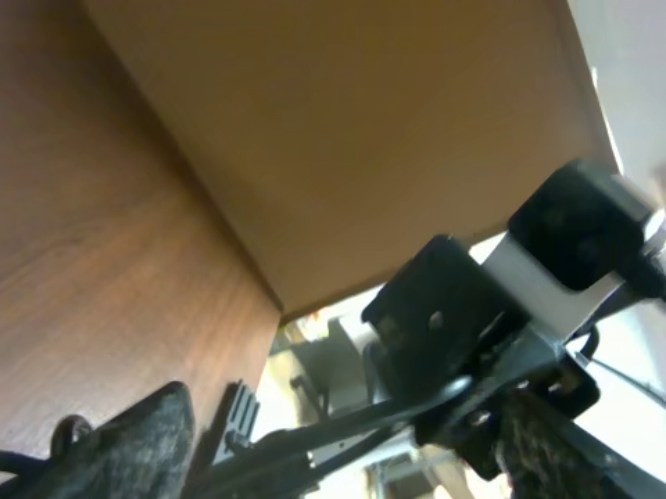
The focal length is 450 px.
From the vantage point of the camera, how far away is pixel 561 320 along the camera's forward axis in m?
0.186

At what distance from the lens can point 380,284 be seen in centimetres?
103.9

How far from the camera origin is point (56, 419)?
0.460 m

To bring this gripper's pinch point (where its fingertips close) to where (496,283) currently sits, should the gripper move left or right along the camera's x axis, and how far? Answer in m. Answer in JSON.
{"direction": "right", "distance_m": 0.064}

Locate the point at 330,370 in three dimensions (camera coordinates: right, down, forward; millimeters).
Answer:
(-10, 807, 3003)

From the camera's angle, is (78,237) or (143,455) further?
(78,237)

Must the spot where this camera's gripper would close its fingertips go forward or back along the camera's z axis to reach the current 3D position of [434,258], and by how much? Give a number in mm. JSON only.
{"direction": "forward", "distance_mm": 110}

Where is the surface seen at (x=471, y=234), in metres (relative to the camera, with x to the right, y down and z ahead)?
(0.300, -0.032, 0.964)

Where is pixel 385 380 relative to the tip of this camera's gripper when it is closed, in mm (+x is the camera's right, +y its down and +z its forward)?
(19, 25, 105)

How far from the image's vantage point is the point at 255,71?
898 millimetres

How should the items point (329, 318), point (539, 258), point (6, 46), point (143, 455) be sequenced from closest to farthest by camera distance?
point (143, 455) < point (539, 258) < point (6, 46) < point (329, 318)

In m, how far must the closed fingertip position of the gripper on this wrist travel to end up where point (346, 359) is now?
2.946

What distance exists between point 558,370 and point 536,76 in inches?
30.95

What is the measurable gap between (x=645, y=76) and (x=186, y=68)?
2445 millimetres

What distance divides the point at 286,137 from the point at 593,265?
828 mm

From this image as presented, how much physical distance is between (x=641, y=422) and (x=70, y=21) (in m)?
3.818

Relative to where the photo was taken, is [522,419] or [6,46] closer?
[522,419]

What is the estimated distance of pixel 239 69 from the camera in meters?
0.901

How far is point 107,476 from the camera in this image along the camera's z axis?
0.066 meters

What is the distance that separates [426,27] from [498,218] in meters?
0.407

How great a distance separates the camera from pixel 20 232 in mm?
519

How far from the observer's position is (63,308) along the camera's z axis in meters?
0.526

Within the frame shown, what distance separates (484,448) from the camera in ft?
0.637

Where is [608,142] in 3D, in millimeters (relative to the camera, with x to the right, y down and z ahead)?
(540, -211, 850)

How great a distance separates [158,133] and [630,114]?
2.493 metres

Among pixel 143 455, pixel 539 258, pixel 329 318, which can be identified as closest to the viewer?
pixel 143 455

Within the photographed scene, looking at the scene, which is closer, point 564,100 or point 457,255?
point 457,255
